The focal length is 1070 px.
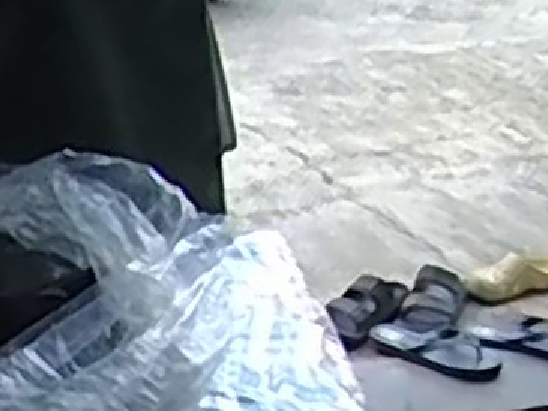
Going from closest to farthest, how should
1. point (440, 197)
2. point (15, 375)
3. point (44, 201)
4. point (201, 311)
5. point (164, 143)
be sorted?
point (15, 375) → point (201, 311) → point (44, 201) → point (164, 143) → point (440, 197)

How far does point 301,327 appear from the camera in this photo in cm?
106.2

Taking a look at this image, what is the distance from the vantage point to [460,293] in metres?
2.280

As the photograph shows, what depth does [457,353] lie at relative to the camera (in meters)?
2.080

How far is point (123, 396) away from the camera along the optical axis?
0.709 meters

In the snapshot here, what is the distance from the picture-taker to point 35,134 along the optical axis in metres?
1.244

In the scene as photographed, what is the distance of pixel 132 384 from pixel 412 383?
4.426ft

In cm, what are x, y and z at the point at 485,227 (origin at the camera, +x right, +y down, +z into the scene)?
(54.5, 5.6, 277.3)

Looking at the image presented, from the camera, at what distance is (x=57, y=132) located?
4.067 feet

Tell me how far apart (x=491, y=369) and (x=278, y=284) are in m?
0.981

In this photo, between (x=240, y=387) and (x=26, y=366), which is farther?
(x=240, y=387)

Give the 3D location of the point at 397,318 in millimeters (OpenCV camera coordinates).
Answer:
(253, 233, 2208)

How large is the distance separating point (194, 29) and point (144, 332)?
0.536m

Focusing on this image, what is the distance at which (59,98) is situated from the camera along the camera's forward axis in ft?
4.004

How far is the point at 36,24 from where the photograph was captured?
1180 millimetres

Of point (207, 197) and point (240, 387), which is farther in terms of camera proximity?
point (207, 197)

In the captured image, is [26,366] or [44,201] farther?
[44,201]

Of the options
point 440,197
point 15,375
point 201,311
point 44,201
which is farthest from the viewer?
point 440,197

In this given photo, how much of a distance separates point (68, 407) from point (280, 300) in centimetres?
45.0

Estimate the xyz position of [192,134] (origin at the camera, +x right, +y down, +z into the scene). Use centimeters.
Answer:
(-9.7, -8.5, 128.3)

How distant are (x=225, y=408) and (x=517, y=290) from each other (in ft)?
5.079

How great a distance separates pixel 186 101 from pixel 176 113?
0.019 meters

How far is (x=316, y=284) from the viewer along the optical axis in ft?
8.677
